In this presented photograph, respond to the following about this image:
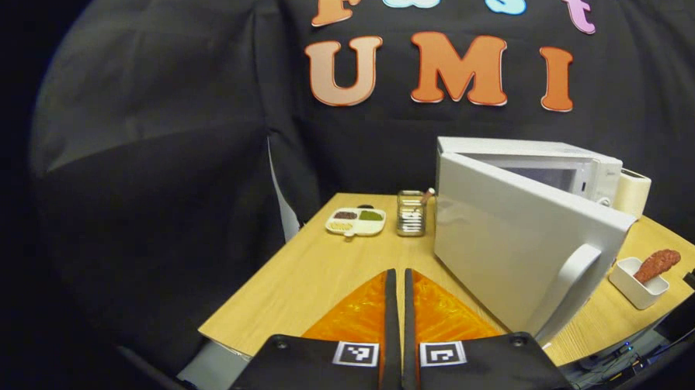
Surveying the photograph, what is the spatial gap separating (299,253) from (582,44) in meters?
1.408

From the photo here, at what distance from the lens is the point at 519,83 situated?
2.225 feet

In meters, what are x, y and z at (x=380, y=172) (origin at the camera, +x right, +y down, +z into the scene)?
(0.134, -0.103, 0.992)

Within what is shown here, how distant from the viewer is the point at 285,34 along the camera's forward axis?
2.971 feet

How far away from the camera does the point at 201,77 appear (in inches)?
28.26

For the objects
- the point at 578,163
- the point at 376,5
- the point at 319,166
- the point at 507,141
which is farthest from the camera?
the point at 319,166

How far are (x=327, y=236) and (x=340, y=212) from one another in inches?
5.75

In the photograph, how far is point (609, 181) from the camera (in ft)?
0.978

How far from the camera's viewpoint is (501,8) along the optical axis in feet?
1.864

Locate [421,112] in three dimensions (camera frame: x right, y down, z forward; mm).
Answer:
(266, -348, 838)

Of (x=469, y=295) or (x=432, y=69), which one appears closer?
(x=469, y=295)

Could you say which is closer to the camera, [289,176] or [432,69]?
[432,69]

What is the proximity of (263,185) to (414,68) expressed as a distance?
2.736ft

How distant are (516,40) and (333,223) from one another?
101.8cm

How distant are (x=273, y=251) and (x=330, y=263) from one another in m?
0.690

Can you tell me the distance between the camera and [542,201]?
201 millimetres

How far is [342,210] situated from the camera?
806 millimetres

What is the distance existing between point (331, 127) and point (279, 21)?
0.673 metres

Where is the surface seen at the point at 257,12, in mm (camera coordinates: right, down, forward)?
(-519, -983, 860)

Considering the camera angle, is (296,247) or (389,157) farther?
(389,157)

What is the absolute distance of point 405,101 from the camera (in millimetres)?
839

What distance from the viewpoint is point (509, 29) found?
598 mm

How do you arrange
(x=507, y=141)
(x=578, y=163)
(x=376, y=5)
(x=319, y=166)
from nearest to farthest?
(x=578, y=163)
(x=507, y=141)
(x=376, y=5)
(x=319, y=166)
